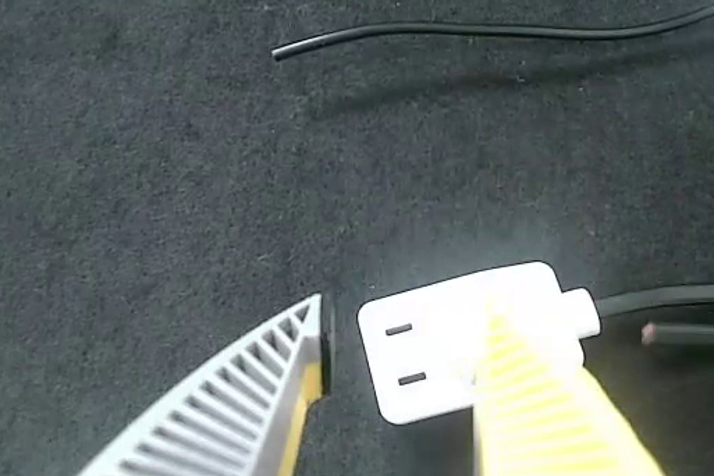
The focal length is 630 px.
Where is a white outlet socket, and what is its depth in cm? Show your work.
Location: (423, 357)
Edge pixels: (369, 367), (595, 307)
Size in pixels = √((595 - 369)² + (367 - 307)²) = 234 px
Actual size ≈ 5.0 cm
Distance from the camera = focal length × actual size / size in pixels = 630 × 5.0 / 234 = 13.5 cm
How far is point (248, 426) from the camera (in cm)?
9.4
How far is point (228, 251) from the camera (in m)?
0.178
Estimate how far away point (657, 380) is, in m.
0.158
